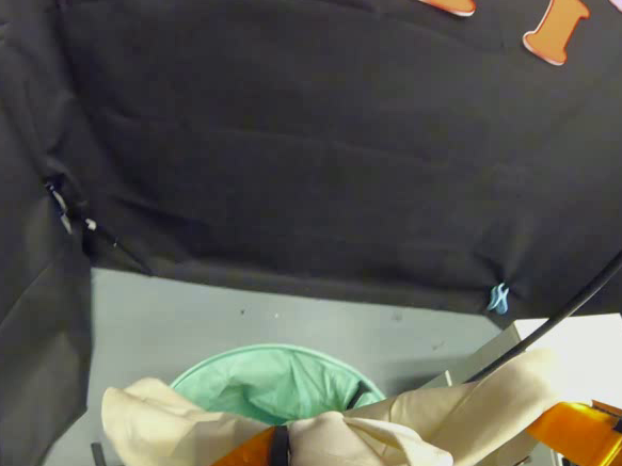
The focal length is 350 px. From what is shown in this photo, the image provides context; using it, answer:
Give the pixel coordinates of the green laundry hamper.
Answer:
[273, 382]

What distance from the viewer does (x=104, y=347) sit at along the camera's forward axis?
36.68 inches

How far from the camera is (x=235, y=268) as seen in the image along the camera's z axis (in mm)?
1033

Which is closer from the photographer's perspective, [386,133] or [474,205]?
[386,133]

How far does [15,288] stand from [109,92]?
1.994ft

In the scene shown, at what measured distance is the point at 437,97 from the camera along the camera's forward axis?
0.644 metres

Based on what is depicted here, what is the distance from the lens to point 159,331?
101.8cm

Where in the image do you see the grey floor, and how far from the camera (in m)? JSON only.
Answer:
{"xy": [209, 331], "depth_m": 1.051}

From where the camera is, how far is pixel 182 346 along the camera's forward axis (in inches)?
39.17

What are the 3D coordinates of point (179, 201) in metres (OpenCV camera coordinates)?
(-0.338, -0.103, 0.840)

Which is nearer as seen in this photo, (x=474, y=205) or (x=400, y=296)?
(x=474, y=205)

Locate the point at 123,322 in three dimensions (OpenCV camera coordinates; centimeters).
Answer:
(-65.1, 33.3, 101.4)

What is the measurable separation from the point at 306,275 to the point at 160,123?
2.171 ft

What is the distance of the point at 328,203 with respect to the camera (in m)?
0.846

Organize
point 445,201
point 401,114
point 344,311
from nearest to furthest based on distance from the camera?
point 401,114, point 445,201, point 344,311

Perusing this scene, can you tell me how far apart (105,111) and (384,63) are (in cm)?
61.9

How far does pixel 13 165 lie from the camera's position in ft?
2.036

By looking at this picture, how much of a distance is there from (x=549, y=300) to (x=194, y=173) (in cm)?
140.1

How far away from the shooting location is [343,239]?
940 millimetres
